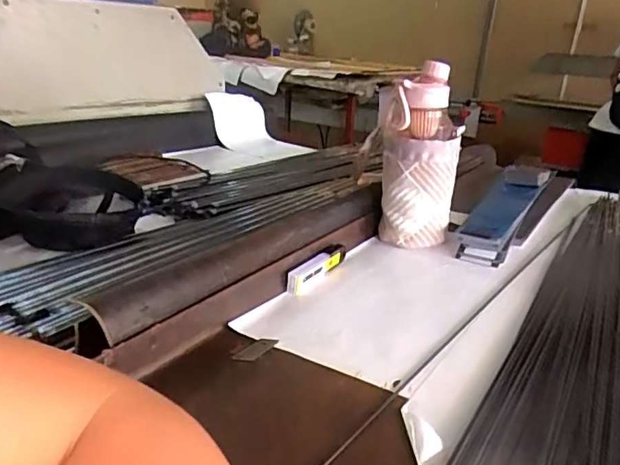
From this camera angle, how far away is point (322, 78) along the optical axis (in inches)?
90.78

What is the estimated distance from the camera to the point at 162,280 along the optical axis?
0.50 metres

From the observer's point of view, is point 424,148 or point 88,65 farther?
point 88,65

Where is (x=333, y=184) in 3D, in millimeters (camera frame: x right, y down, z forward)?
(47, -94, 1088)

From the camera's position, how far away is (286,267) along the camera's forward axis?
63.0 centimetres

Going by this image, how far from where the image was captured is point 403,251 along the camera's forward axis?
0.77 m

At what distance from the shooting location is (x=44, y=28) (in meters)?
1.18

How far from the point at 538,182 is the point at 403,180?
42.7 cm

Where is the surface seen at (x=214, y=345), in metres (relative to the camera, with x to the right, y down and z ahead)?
(-0.091, 0.110, 0.513)

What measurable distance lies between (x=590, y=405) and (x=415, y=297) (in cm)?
22.6

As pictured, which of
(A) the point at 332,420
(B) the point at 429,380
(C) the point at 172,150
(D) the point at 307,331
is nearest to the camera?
(A) the point at 332,420

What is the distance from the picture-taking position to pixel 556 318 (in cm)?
58.6

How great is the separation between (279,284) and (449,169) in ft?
0.98

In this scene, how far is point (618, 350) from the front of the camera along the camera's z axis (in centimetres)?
53.7

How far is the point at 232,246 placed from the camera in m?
0.57

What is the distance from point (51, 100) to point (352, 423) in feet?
3.53

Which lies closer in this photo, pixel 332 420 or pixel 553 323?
pixel 332 420

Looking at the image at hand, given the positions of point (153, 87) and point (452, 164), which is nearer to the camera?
point (452, 164)

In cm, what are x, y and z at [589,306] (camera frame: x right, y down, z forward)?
(32.4, 8.6, 61.5)

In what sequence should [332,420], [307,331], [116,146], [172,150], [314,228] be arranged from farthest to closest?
[172,150] > [116,146] > [314,228] > [307,331] > [332,420]

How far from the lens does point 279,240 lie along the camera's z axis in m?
0.63

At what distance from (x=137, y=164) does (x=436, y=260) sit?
0.70 m

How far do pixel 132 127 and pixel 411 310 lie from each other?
882mm
